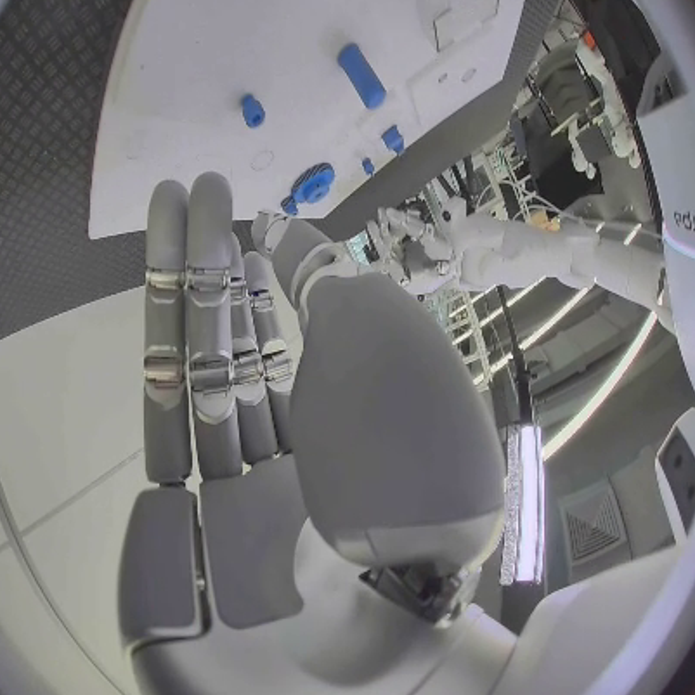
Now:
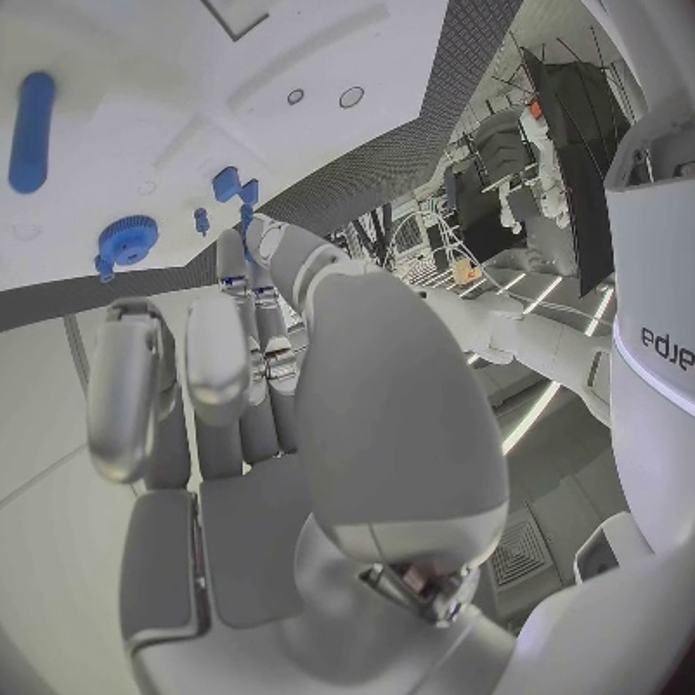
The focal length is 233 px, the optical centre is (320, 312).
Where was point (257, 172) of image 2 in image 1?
[404, 131]
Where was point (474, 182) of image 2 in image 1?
[541, 126]
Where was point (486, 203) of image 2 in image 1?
[556, 147]
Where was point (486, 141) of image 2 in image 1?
[547, 80]
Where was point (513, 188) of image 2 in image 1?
[582, 127]
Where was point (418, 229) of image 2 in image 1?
[490, 184]
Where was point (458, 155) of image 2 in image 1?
[521, 99]
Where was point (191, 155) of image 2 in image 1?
[376, 115]
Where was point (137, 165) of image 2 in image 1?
[344, 120]
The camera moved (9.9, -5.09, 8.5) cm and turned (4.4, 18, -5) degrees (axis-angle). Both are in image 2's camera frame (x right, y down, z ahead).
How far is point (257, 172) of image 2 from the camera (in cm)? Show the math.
In image 1: (404, 131)
Lens distortion: too large to triangulate
Depth by eye ≈ 20.8 cm
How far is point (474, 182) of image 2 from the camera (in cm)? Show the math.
In image 1: (541, 126)
Lens distortion: too large to triangulate
Depth by eye ≈ 195.7 cm
